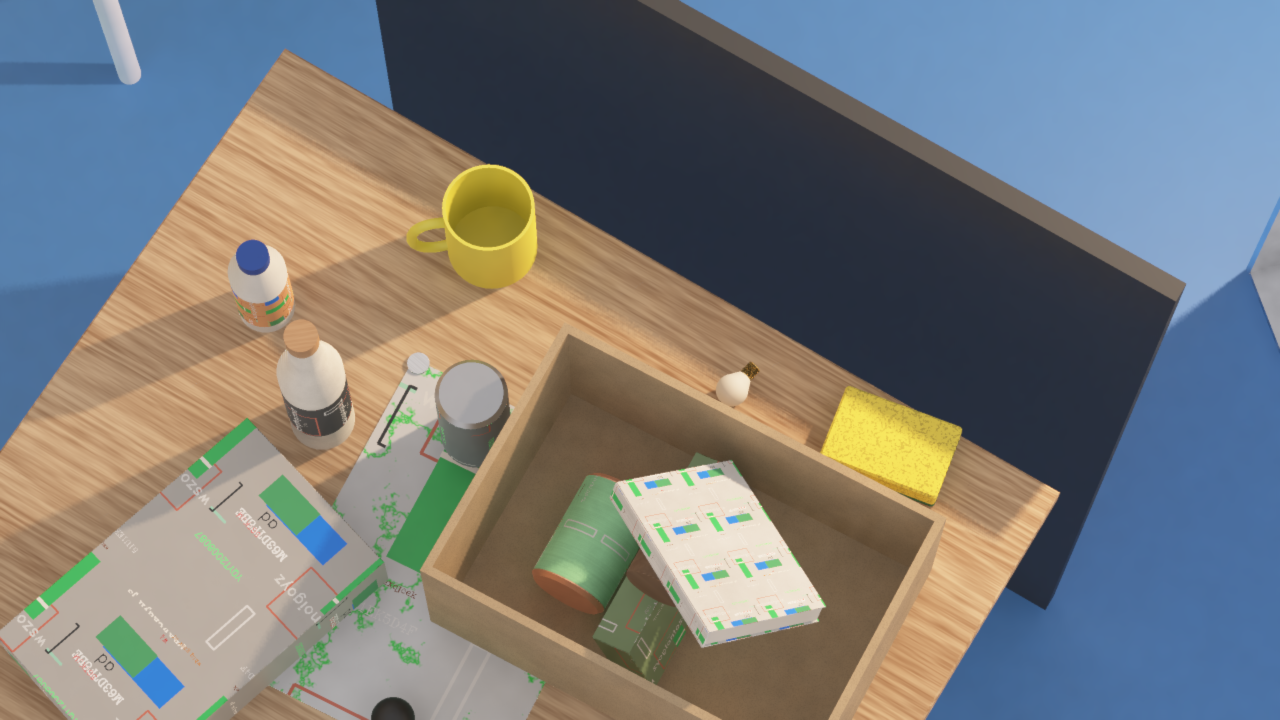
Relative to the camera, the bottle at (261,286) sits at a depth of 11 ft.
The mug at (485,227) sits 11 ft from the camera.
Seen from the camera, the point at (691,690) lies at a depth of 10 ft.
